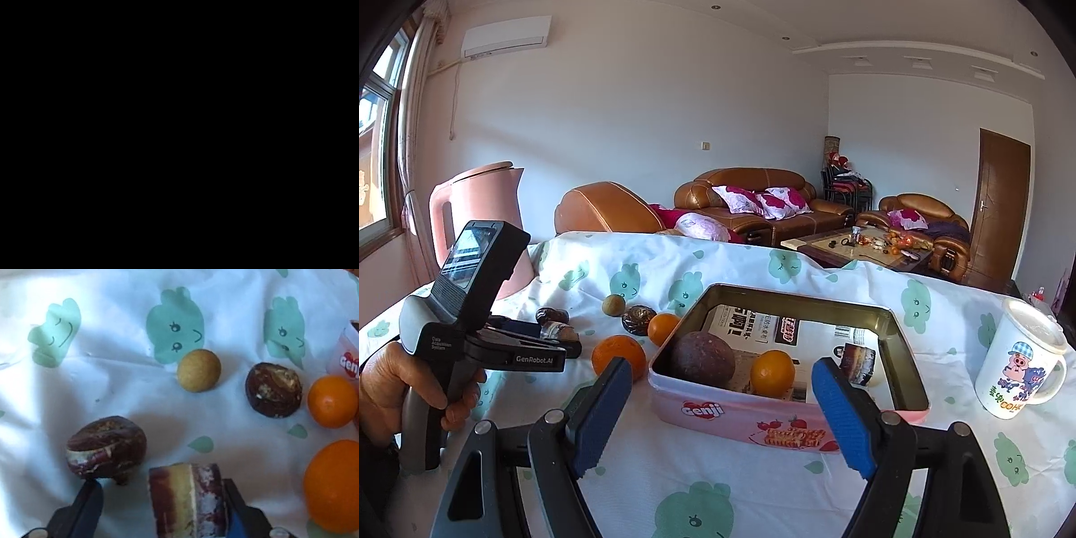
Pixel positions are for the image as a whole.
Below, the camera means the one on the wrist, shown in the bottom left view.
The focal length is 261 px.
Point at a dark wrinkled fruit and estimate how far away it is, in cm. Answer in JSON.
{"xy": [106, 447], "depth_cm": 10.6}
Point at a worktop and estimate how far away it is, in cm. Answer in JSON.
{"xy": [100, 366], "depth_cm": 17.5}
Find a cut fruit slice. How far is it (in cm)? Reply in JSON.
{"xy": [186, 503], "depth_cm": 9.6}
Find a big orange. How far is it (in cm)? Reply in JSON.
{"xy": [344, 485], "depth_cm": 9.0}
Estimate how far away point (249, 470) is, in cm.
13.0
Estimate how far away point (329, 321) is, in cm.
18.1
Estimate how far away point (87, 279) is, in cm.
18.0
